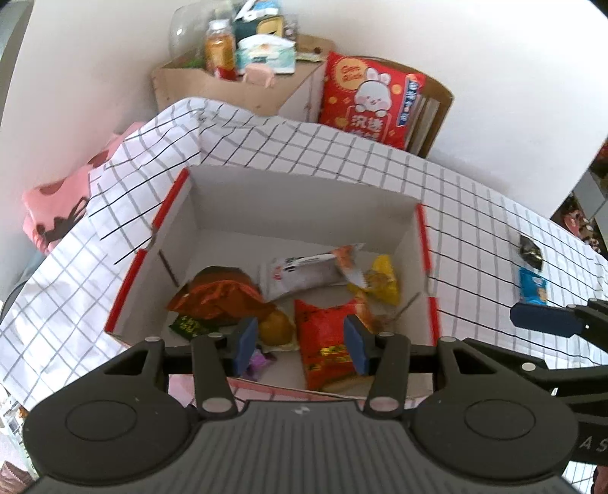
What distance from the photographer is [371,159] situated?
0.502 metres

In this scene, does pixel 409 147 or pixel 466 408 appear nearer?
pixel 466 408

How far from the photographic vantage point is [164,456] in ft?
0.130

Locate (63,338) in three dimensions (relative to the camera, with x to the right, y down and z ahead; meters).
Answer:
(-0.301, 0.107, 0.253)

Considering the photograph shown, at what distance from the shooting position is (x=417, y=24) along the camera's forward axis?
0.691 m

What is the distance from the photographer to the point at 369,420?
0.053 m

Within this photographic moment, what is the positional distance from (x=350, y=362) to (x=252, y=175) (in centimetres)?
22.1

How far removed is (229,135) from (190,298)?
0.358 metres

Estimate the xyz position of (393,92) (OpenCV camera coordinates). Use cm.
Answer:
(31.7, -55.6, 83.1)

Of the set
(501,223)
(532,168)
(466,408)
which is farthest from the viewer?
(532,168)

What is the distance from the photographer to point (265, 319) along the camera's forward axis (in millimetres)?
282

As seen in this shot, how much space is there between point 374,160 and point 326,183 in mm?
244

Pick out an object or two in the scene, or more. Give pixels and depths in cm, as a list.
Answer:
- white packet (300, 274): 30.9 cm
- white cardboard box (167, 205): 26.8 cm
- red rabbit cushion (372, 99): 85.6 cm
- red packet (327, 342): 25.3 cm
- wooden cabinet (228, 87): 52.6 cm
- crumpled orange packet (220, 296): 25.9 cm

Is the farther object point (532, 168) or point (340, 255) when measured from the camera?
point (532, 168)

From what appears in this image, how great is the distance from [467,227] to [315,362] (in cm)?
35.5

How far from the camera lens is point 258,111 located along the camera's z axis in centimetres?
55.3

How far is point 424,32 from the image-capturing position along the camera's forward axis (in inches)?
27.75

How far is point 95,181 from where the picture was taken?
41.5cm
